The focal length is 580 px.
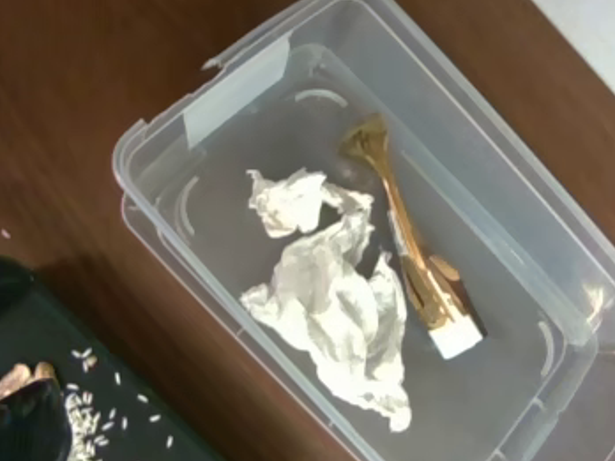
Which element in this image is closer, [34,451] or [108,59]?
[34,451]

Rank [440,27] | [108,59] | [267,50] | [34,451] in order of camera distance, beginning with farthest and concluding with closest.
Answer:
[440,27]
[108,59]
[267,50]
[34,451]

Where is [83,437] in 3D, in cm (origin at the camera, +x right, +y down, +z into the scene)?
(-13.1, 12.1, 35.3)

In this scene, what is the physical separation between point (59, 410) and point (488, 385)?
36.3cm

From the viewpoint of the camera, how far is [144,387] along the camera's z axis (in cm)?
36.0

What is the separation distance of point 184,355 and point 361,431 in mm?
126

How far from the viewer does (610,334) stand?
15.60 inches

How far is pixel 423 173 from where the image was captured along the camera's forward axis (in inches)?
16.61

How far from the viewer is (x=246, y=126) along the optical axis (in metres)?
0.40

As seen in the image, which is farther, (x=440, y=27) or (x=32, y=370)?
(x=440, y=27)

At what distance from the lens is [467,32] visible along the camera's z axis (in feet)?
1.50

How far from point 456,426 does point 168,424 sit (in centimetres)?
19.3

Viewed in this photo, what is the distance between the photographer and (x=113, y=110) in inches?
15.45

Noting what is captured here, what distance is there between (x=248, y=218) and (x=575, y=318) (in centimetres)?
25.3

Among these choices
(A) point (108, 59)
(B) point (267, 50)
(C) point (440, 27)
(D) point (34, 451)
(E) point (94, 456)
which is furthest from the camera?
(C) point (440, 27)

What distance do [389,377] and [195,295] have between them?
5.36 inches

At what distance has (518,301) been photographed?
0.42 meters

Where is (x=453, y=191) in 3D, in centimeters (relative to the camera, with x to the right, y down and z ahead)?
(10.9, -2.9, 42.0)

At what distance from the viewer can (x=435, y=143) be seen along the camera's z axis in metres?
0.41

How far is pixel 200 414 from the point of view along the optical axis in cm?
37.0

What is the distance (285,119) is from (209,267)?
4.58 inches

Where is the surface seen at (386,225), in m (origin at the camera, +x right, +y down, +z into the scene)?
(0.056, -0.004, 0.403)

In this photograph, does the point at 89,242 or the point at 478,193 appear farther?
the point at 478,193
